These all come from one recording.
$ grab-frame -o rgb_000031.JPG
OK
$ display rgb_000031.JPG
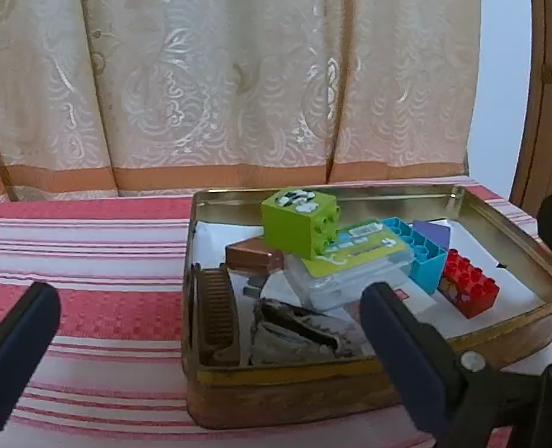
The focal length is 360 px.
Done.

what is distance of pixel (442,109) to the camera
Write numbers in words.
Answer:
Nineteen inches.
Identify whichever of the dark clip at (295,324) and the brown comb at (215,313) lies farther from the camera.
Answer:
The brown comb.
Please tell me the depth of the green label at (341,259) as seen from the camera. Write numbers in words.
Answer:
Nine inches.
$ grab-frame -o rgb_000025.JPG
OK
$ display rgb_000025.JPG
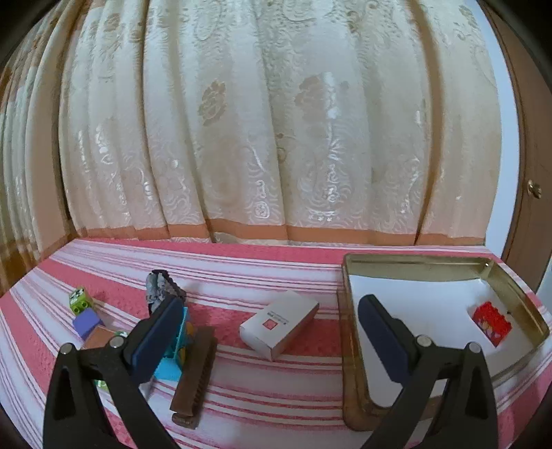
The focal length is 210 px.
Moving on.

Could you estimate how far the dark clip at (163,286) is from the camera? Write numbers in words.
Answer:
Seven inches.
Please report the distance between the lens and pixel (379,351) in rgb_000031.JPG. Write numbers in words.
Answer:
Four inches.
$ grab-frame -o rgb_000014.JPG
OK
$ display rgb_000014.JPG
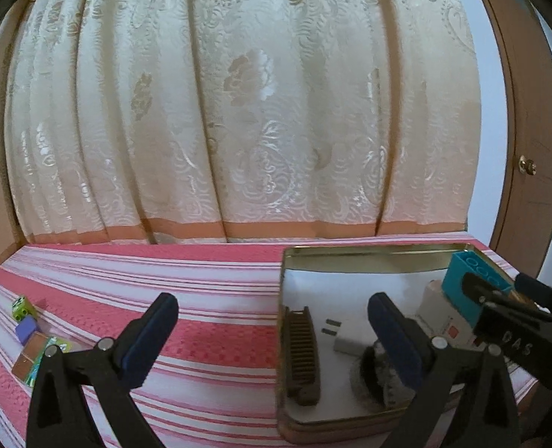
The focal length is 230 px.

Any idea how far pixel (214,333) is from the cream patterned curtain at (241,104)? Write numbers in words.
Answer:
Twelve inches.
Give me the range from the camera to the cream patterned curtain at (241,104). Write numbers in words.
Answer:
Twelve inches.
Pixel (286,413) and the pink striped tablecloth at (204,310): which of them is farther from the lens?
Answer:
The pink striped tablecloth at (204,310).
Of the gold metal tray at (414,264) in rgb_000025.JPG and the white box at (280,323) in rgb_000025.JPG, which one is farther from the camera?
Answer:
The gold metal tray.
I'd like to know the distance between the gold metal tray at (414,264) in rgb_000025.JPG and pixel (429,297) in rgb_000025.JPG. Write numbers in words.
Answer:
Two inches.
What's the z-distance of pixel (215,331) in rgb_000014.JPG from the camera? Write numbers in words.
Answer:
Eight inches.
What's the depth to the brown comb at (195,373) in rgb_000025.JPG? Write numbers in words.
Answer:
Five inches.
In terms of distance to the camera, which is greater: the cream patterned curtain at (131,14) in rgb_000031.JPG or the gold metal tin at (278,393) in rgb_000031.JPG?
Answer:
The cream patterned curtain.
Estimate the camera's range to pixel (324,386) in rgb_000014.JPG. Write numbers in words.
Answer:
Six inches.
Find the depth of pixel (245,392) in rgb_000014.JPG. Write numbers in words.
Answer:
Six inches.
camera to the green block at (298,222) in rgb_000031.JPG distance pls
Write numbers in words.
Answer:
Nine inches.
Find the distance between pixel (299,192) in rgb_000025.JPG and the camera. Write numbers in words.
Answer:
Fourteen inches.
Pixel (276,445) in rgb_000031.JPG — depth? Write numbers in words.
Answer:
Seven inches.
